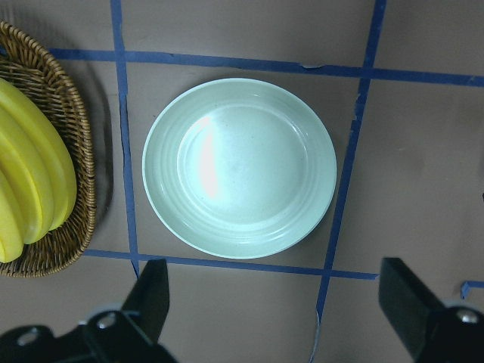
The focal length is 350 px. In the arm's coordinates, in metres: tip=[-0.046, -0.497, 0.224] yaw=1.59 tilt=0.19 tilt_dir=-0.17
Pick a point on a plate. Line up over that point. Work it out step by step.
Plate: at (240, 169)
Going straight down, the gripper lands at: (270, 137)
Offset right in the image ~ -0.033 m
Offset up in the image ~ -0.034 m
Image right, in the arm's axes = (cos(yaw), sin(yaw)) = (cos(1.59), sin(1.59)) = (-0.019, 1.000)
Image up, in the arm's axes = (-sin(yaw), cos(yaw)) = (-1.000, -0.019)
Move = offset right * image right + offset up * image up = -0.033 * (-0.019, 1.000) + (-0.034) * (-1.000, -0.019) = (0.035, -0.032) m
Target = tip + move = (-0.046, -0.497) + (0.035, -0.032) = (-0.011, -0.529) m
Length of the move = sqrt(0.035**2 + (-0.032)**2) = 0.047 m
Lined up to begin with (within 0.02 m)? 0.047 >= 0.02, so no
